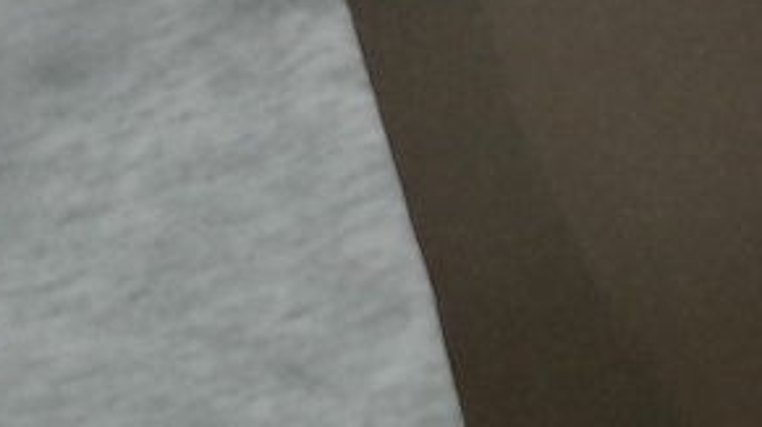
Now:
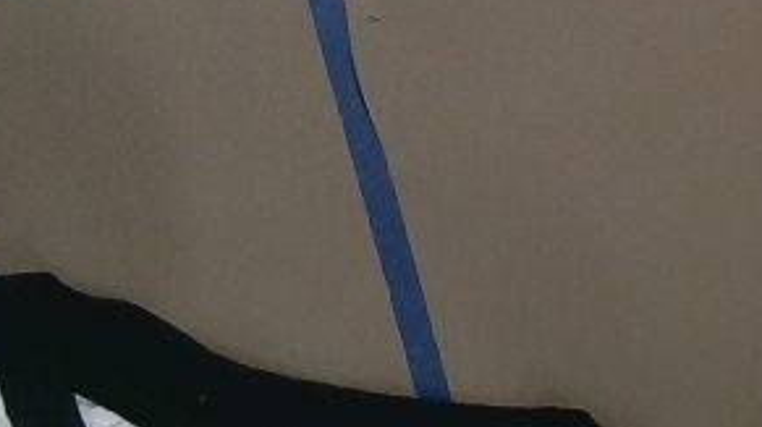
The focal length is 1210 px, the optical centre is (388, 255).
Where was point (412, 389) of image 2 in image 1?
out of view
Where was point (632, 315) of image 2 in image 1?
out of view
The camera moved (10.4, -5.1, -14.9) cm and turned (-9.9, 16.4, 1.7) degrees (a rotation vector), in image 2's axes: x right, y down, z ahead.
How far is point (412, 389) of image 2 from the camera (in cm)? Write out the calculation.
Match in image 1: out of view, so can't triangulate
Estimated depth ≈ 35.1 cm
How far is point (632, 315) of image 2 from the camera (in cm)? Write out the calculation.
Match in image 1: out of view, so can't triangulate
Estimated depth ≈ 36.4 cm
